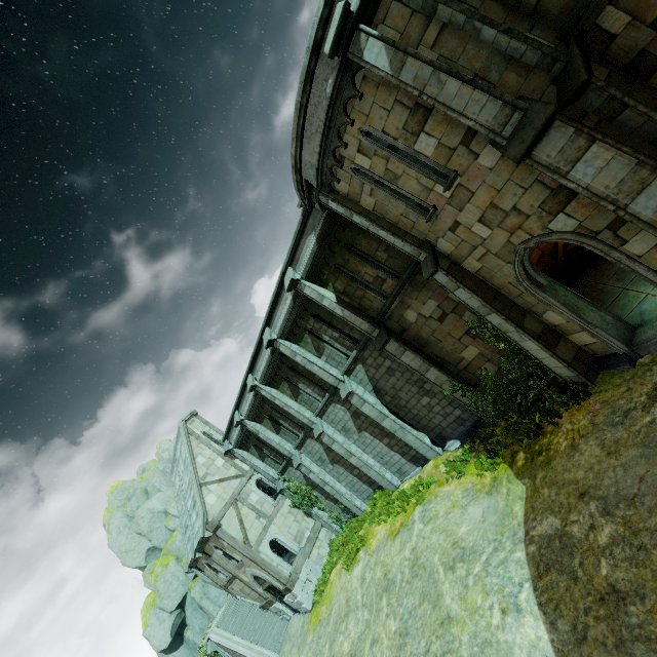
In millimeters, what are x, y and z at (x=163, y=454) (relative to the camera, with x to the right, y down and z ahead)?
(-27037, 20636, 53906)

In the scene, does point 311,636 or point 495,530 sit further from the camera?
point 311,636

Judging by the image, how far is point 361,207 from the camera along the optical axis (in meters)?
9.95

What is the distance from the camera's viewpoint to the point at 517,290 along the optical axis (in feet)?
29.3

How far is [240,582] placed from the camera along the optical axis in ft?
73.0

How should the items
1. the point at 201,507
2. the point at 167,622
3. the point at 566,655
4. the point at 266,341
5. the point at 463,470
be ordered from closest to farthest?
1. the point at 566,655
2. the point at 463,470
3. the point at 266,341
4. the point at 201,507
5. the point at 167,622

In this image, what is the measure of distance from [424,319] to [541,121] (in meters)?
7.44

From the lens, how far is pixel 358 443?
685 inches

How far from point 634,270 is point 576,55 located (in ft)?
14.1

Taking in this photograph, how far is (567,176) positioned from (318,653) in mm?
20025

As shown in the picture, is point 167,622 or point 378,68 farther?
point 167,622

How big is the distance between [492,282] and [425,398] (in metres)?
6.46

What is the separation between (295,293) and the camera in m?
14.2

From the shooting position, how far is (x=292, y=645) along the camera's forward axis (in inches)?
726

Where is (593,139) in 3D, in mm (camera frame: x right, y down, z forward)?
(4755, -3394, 5887)

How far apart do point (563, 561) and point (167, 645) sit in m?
34.4

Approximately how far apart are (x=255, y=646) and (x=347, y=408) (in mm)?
17083

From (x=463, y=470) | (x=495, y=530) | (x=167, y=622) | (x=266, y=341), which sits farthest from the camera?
(x=167, y=622)

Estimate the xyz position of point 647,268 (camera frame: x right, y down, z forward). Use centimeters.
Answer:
(654, -123, 674)

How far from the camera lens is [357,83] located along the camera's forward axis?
7461mm

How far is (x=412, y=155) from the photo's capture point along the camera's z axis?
847 cm

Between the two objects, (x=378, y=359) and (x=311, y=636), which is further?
(x=311, y=636)

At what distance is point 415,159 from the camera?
8055mm
